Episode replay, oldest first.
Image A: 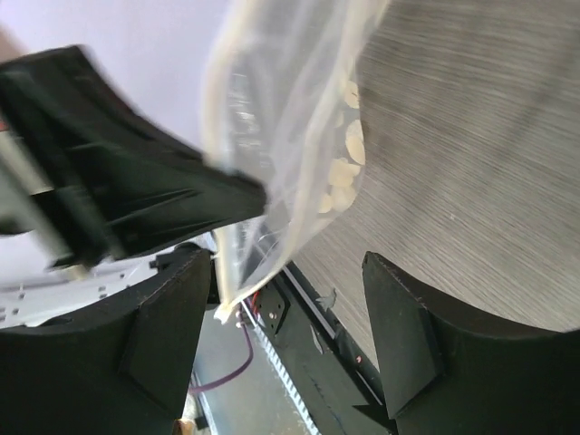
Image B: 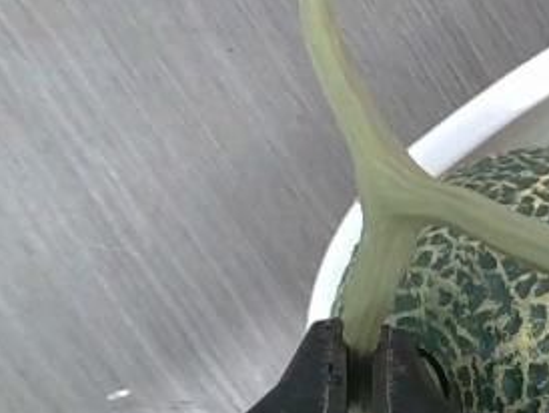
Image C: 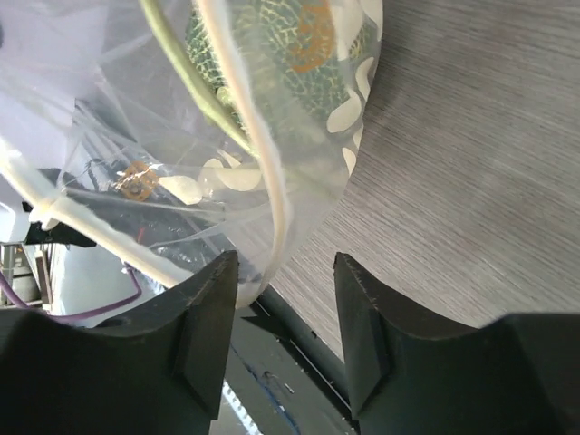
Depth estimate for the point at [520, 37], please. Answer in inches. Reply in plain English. Somewhere near 7.9 inches.
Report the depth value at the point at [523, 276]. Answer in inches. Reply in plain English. Its depth is about 8.2 inches.
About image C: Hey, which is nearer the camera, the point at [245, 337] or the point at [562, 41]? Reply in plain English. Looks like the point at [562, 41].
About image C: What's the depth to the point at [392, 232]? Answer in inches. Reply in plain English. Maybe 10.3 inches.
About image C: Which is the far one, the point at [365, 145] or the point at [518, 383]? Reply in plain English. My answer is the point at [365, 145].
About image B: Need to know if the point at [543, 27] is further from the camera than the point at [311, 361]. Yep
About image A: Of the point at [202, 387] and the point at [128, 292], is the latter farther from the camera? Nope
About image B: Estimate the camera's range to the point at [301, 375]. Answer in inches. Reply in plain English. Depth: 4.4 inches.
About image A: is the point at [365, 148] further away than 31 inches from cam Nope
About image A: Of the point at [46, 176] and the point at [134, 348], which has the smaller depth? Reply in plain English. The point at [134, 348], I think.
